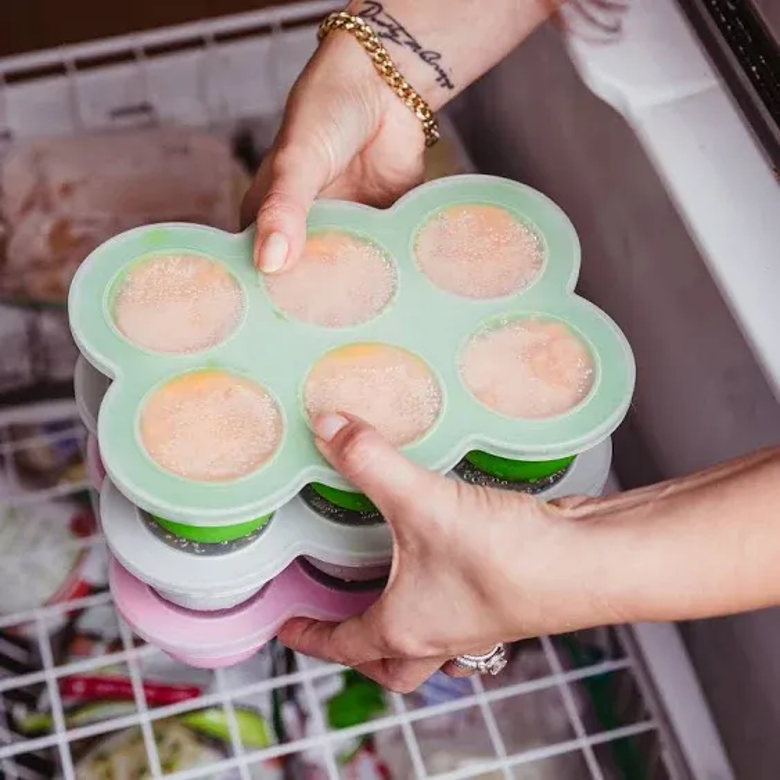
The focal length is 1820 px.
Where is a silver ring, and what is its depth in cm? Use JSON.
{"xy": [484, 661], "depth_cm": 70.1}
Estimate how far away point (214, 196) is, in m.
0.878
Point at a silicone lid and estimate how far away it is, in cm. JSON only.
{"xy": [305, 342], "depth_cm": 65.3}
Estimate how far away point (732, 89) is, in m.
0.686
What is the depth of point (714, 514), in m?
0.598
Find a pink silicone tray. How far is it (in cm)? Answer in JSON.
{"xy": [232, 622], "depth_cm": 68.0}
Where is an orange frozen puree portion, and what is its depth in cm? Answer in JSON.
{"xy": [211, 426], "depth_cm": 63.0}
